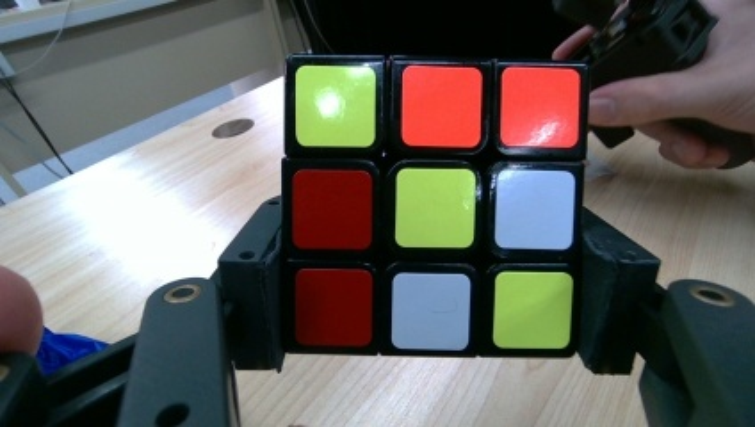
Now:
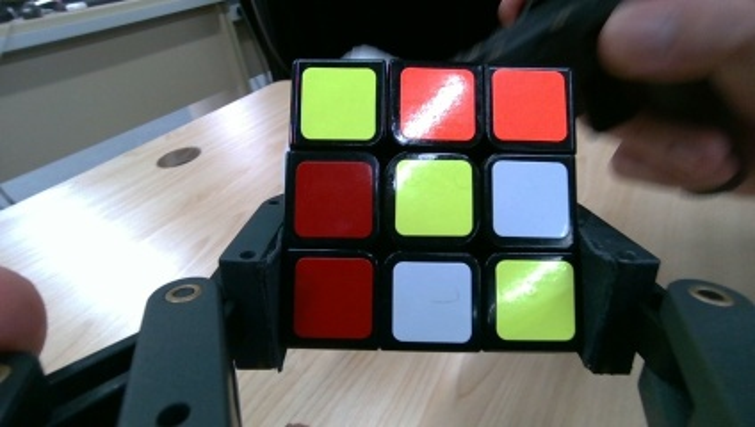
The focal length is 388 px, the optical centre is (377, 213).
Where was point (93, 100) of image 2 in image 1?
[143, 75]
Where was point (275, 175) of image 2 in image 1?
hidden
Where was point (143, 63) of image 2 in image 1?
[190, 39]
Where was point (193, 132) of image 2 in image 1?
[245, 104]
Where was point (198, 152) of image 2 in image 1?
[252, 123]
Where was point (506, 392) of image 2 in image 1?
[578, 371]
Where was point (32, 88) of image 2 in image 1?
[90, 63]
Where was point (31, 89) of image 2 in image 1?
[88, 64]
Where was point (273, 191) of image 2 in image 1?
hidden
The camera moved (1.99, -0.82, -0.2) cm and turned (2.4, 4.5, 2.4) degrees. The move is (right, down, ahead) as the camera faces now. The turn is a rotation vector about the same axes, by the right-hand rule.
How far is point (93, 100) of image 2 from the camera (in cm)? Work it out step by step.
Same point in image 1: (143, 75)
Lens distortion: small
Corrected for the turn = (143, 75) rotated by (-2.4, -4.5, -2.4) degrees = (97, 97)
Shift in x = 97 − 93 = 4 px, too small to triangulate
Estimated depth ≈ 135.1 cm
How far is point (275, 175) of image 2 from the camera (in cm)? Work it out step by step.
Same point in image 1: hidden, so can't triangulate
Estimated depth ≈ 37.6 cm
